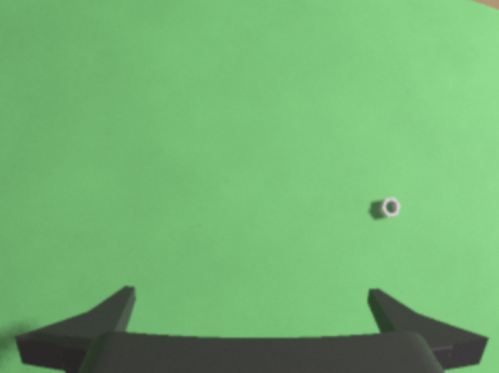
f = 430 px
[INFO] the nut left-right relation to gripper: Right.
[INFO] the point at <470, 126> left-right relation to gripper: Right.
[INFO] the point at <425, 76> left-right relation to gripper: Right.
